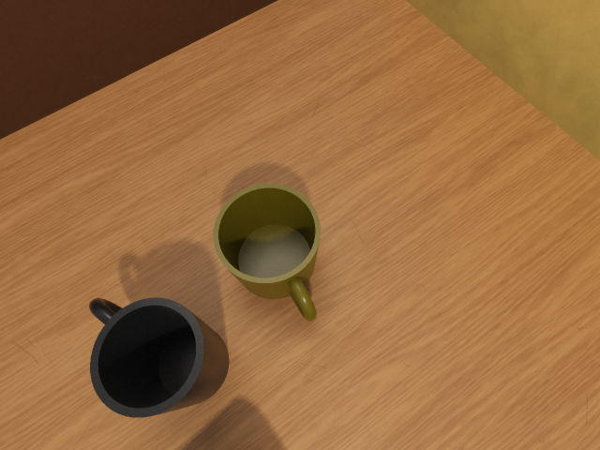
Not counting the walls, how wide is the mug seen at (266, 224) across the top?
0.074 m
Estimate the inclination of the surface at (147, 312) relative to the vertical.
1 deg
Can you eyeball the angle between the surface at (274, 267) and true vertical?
90 deg
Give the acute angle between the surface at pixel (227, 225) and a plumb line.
3 deg
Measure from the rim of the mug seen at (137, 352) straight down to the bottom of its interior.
0.091 m
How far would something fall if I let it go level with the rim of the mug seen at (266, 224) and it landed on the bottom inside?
0.066 m
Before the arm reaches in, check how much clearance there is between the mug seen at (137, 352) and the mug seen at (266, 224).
0.038 m
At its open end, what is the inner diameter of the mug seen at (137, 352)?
0.060 m
